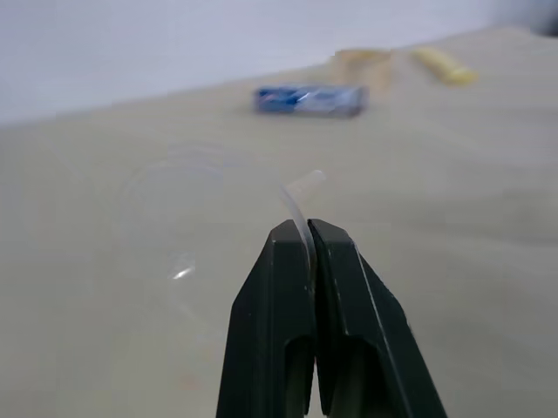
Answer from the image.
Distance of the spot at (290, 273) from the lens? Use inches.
Estimated at 2.6 inches.
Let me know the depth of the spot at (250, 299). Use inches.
Roughly 2.6 inches from the viewpoint.
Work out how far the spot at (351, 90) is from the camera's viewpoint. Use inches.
Somewhere near 18.1 inches.
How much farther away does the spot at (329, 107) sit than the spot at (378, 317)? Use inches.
by 16.3 inches
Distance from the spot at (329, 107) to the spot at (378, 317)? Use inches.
The distance is about 17.7 inches.
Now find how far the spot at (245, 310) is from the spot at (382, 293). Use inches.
About 1.0 inches.
